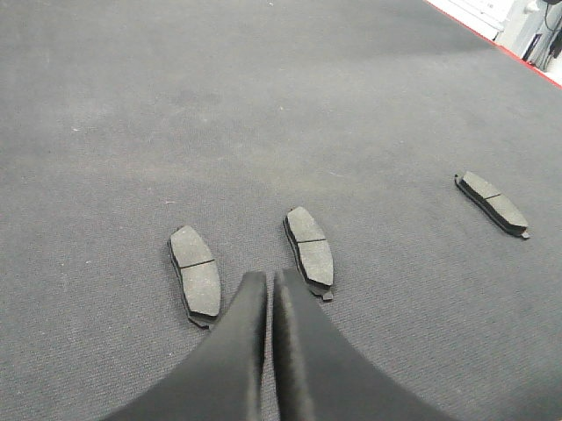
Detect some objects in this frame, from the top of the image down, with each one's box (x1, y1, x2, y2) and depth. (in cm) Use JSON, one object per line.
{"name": "gray brake pad", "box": [455, 171, 530, 239], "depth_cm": 52.5}
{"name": "gray brake pad", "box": [284, 207, 334, 301], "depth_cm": 42.5}
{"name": "gray brake pad", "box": [169, 225, 220, 327], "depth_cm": 38.9}

